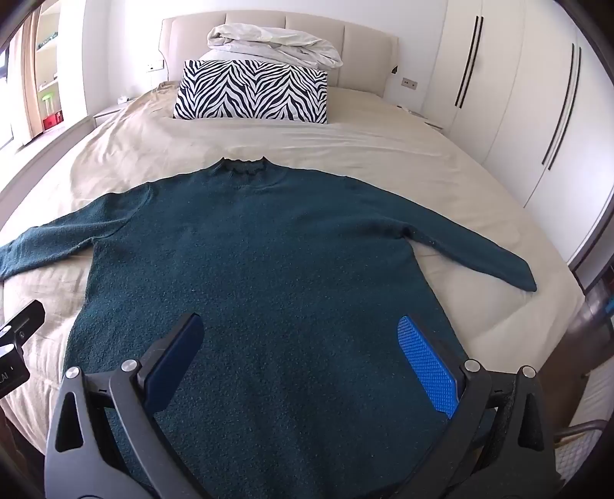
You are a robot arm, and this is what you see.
the spot at [159, 198] depth estimate: 14 inches
depth diff the spot at [365, 199] - the spot at [188, 344]: 14 inches
the spot at [434, 65] depth from viewpoint: 58 inches
farther one between the spot at [114, 294] and the spot at [285, 109]: the spot at [285, 109]
